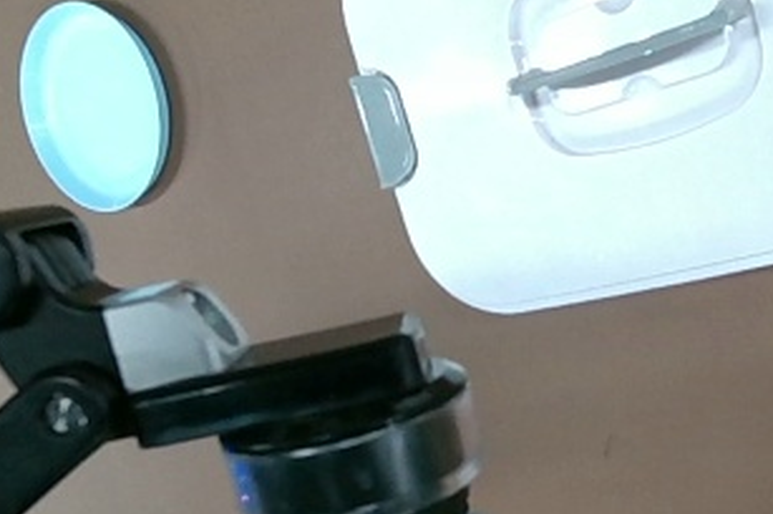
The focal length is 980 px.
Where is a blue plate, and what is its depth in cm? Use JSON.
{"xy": [94, 97], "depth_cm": 89.1}
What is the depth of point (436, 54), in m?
0.52
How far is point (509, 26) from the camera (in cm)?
49.9
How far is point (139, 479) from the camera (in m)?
1.02
